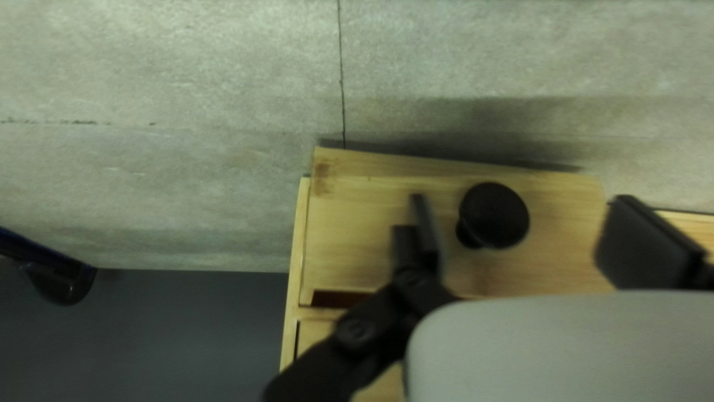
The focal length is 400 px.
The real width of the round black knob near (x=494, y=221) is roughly 1.2 in.
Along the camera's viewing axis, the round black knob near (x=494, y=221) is 6.7 in out.
